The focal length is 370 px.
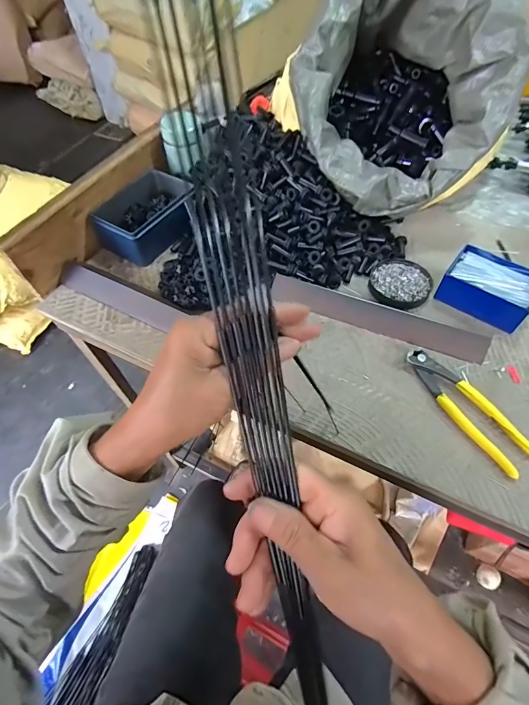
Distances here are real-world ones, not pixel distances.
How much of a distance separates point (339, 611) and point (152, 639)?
1.424 ft

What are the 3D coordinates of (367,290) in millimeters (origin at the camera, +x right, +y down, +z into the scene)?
(149, -89, 535)

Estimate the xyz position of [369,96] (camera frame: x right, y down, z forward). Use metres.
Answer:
(0.182, -0.446, 0.646)

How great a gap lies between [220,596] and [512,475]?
1.353ft

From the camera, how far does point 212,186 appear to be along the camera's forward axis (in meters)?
0.589

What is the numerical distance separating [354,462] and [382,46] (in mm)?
696

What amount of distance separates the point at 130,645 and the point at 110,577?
66.5cm

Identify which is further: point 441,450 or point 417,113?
point 417,113

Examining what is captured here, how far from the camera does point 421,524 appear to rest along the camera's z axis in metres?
1.023

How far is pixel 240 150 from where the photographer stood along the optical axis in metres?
0.608

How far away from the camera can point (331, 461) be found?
3.557ft

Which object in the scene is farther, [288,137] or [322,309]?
[288,137]

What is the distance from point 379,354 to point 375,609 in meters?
0.322

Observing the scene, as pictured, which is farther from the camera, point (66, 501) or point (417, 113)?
point (417, 113)

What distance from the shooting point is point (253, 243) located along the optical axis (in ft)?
1.773

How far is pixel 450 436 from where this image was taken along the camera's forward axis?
406 millimetres

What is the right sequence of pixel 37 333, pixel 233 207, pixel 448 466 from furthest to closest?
1. pixel 37 333
2. pixel 233 207
3. pixel 448 466

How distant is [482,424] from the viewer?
1.362 ft

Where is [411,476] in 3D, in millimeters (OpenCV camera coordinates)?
(153, 129, 385)

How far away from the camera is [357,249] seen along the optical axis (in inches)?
22.12

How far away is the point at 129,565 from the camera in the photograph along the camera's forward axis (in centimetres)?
106.1

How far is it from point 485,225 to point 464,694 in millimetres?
642

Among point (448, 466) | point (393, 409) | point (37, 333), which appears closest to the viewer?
point (448, 466)
